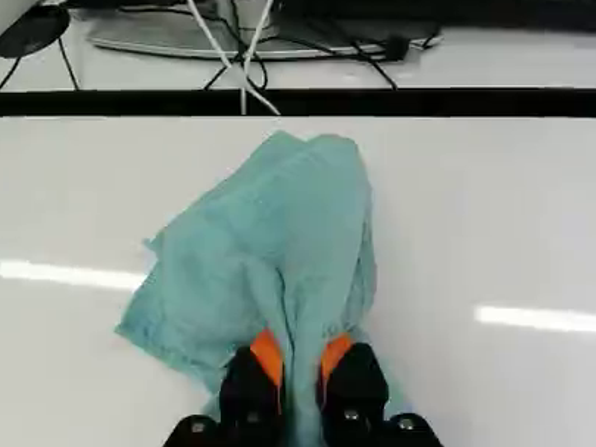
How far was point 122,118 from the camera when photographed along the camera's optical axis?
0.332 meters

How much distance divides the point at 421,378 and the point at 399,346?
2.2 centimetres

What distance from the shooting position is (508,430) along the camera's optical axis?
0.565 feet

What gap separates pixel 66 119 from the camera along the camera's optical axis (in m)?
0.337

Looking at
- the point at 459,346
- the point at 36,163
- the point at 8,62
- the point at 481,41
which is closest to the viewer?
the point at 459,346

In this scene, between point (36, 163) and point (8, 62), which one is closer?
point (36, 163)

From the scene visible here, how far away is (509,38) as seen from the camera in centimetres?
33.8

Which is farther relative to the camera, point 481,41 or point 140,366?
point 481,41

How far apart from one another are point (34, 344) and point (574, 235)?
1.200 feet

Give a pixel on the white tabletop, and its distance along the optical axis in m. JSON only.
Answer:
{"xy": [565, 234], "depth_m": 0.233}

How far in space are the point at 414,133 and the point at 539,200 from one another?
0.341 feet

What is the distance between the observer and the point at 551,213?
0.243 metres

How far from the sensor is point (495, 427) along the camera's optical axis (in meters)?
0.174

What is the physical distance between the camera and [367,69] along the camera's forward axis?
32.8 centimetres

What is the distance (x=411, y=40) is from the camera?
1.036ft

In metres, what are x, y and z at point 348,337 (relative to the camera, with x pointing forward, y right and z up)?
(0.140, 0.021, -0.047)

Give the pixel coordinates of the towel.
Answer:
[286,240]

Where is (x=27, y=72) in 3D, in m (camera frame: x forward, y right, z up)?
(0.371, -0.270, 0.148)

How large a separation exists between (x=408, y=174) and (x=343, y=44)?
0.468 feet
